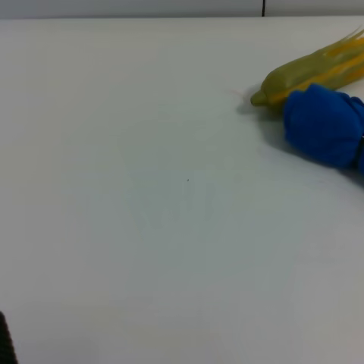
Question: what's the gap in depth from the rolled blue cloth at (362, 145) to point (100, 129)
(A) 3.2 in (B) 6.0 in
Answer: A

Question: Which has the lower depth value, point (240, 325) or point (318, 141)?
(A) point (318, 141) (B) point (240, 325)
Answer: B

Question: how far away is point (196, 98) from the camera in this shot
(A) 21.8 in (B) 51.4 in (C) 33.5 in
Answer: A

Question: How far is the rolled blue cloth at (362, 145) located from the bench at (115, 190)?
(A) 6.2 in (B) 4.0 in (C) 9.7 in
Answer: C

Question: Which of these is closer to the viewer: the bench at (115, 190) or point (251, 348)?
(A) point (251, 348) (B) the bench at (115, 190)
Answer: A

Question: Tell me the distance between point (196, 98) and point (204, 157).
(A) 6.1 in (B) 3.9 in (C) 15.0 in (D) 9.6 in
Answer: B

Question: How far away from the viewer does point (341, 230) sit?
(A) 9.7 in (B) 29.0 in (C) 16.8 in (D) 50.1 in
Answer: C

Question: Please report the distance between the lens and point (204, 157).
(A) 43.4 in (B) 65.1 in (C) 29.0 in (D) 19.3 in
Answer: D

